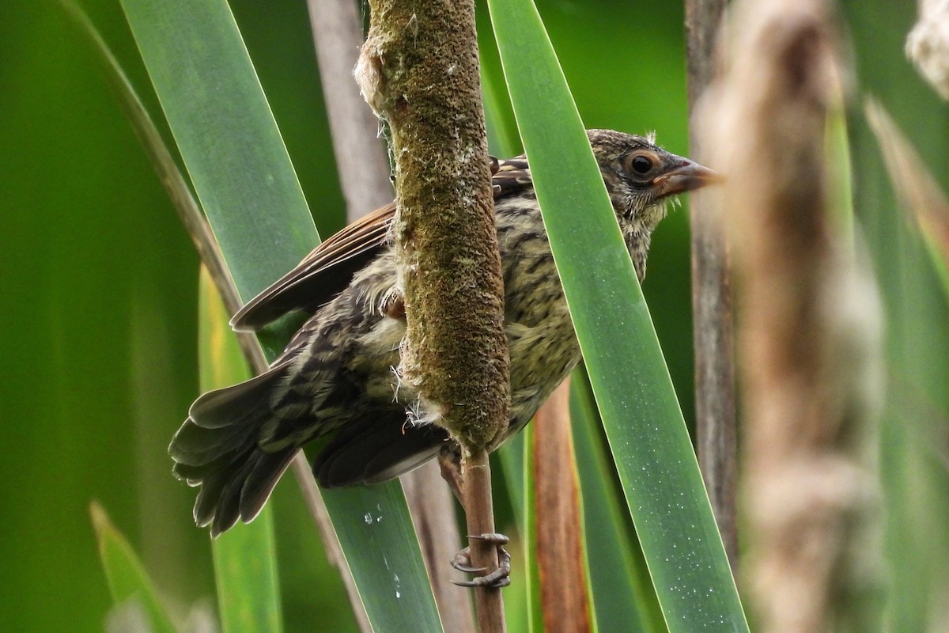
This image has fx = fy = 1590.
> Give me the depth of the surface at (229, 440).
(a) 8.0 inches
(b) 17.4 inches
(b) 17.4 inches
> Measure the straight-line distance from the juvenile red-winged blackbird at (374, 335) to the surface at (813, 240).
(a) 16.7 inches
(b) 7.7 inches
(b) 7.7 inches
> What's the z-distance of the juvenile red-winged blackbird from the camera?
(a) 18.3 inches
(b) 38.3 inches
(a) 18.3 inches
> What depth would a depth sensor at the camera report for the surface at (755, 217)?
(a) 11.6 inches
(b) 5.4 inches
(a) 11.6 inches
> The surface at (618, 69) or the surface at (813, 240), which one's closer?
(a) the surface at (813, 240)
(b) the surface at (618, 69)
(a) the surface at (813, 240)
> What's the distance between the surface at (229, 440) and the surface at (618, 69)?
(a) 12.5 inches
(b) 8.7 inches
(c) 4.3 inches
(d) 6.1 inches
(a) 12.5 inches
